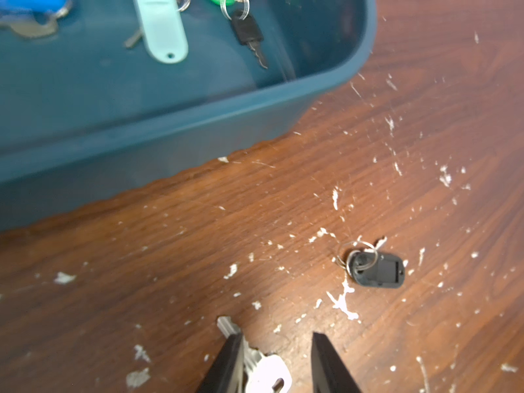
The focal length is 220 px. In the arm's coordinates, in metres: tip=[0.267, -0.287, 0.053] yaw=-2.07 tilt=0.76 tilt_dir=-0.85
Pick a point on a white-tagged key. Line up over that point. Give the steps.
White-tagged key: pixel (266, 371)
Going straight down, the gripper lands at: (253, 316)
Error right in the image ~ 0.008 m
Error up in the image ~ -0.027 m
Image right, in the arm's axes = (cos(yaw), sin(yaw)) = (cos(-2.07), sin(-2.07)) = (-0.479, -0.878)
Image up, in the arm's axes = (-sin(yaw), cos(yaw)) = (0.878, -0.479)
Move = error right * image right + error up * image up = 0.008 * (-0.479, -0.878) + (-0.027) * (0.878, -0.479) = (-0.028, 0.006) m
New position = tip + move = (0.267, -0.287) + (-0.028, 0.006) = (0.239, -0.281) m
Distance to move = sqrt((-0.028)**2 + 0.006**2) = 0.029 m
Lined up already (within 0.02 m)? 0.029 >= 0.02, so no
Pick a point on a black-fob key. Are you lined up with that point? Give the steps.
Black-fob key: pixel (378, 270)
Going straight down, the gripper lands at: (253, 316)
Error right in the image ~ 0.091 m
Error up in the image ~ 0.022 m
Image right, in the arm's axes = (cos(yaw), sin(yaw)) = (cos(-2.07), sin(-2.07)) = (-0.479, -0.878)
Image up, in the arm's axes = (-sin(yaw), cos(yaw)) = (0.878, -0.479)
Move = error right * image right + error up * image up = 0.091 * (-0.479, -0.878) + 0.022 * (0.878, -0.479) = (-0.024, -0.090) m
New position = tip + move = (0.267, -0.287) + (-0.024, -0.090) = (0.243, -0.377) m
Distance to move = sqrt((-0.024)**2 + (-0.090)**2) = 0.093 m
Lined up (within 0.02 m)? 0.093 >= 0.02, so no
